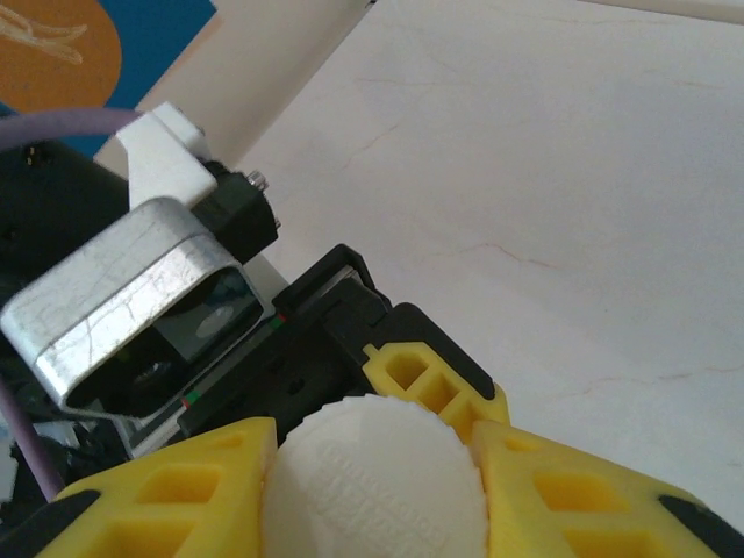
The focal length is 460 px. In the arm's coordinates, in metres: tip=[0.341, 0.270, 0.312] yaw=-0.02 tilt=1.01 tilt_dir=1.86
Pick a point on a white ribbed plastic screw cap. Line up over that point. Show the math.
White ribbed plastic screw cap: at (373, 479)
Where the gripper would land: (376, 442)
Gap right in the image ≈ 0.007 m
Gap up in the image ≈ -0.008 m
Image right, in the arm's axes = (cos(yaw), sin(yaw)) = (cos(-0.02), sin(-0.02)) = (1.000, -0.020)
Image up, in the arm's axes = (-sin(yaw), cos(yaw)) = (0.020, 1.000)
Move = gap right × image right + gap up × image up = 0.007 × (1.000, -0.020) + (-0.008) × (0.020, 1.000) = (0.007, -0.008) m
Goal = tip + move = (0.341, 0.270) + (0.007, -0.008) = (0.348, 0.262) m
Distance to move = √(0.007² + (-0.008)²) = 0.011 m
Already lined up (within 0.02 m)? 0.011 < 0.02, so yes
